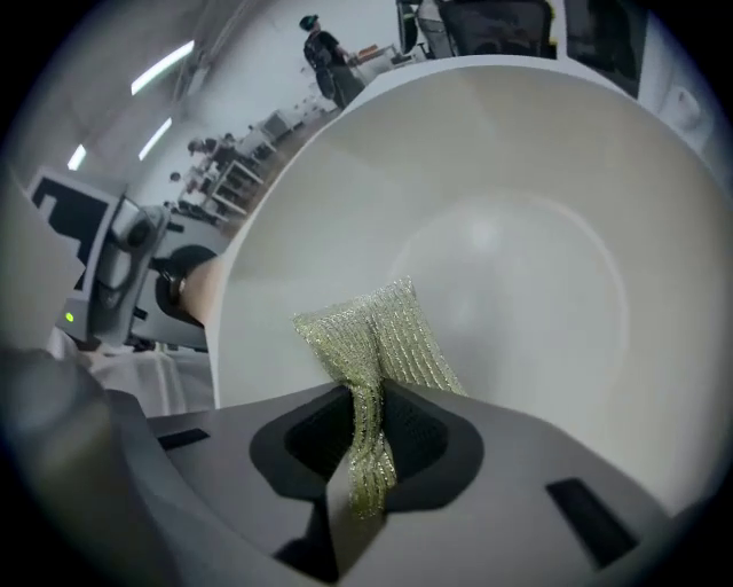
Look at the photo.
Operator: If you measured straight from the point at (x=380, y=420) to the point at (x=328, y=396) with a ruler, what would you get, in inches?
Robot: 1.6
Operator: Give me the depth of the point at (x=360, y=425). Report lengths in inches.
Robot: 3.7
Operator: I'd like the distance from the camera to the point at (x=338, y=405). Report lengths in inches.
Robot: 3.4
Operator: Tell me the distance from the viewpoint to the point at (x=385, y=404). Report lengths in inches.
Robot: 3.8
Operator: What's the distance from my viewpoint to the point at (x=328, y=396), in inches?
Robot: 3.4
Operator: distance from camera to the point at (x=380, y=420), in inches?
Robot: 3.8
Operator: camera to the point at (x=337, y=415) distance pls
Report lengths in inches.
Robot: 3.3
